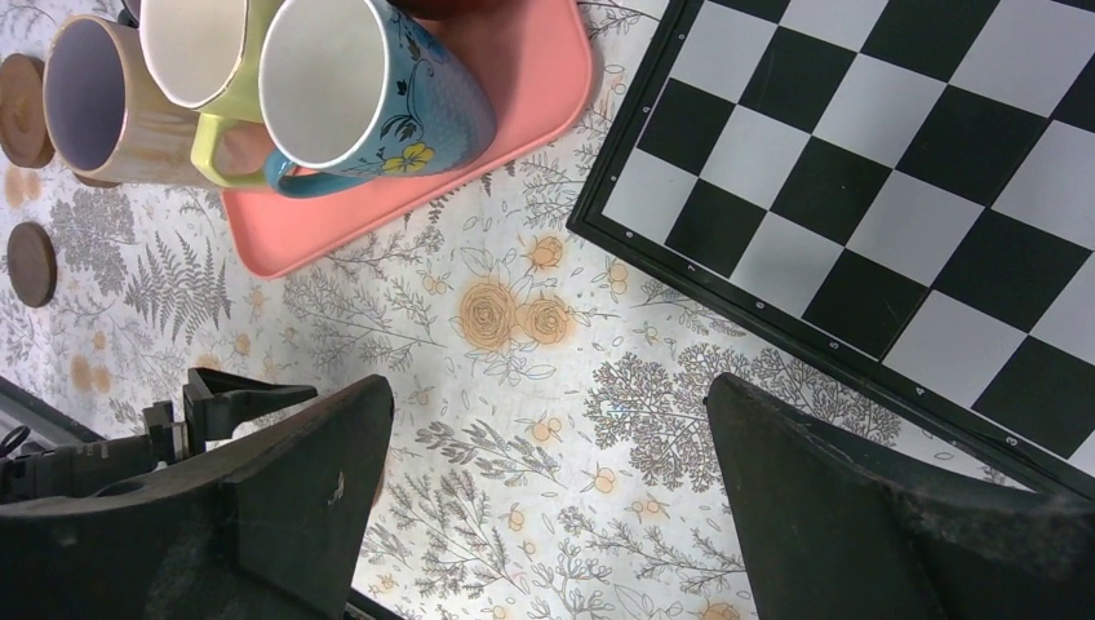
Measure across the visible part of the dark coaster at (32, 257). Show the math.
Physical size ≈ 8.9 cm
Opposite edges: (31, 222), (31, 306)
Apparent size = 306 - 222 = 84 px
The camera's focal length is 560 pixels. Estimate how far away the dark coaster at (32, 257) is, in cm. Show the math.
Depth = focal length · physical size / apparent size = 560 · 8.9 / 84 = 59.3 cm
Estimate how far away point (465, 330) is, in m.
0.353
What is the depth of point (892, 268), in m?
0.229
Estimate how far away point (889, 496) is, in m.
0.070
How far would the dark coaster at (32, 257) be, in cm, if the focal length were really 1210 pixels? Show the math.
Depth = focal length · physical size / apparent size = 1210 · 8.9 / 84 = 128.2 cm
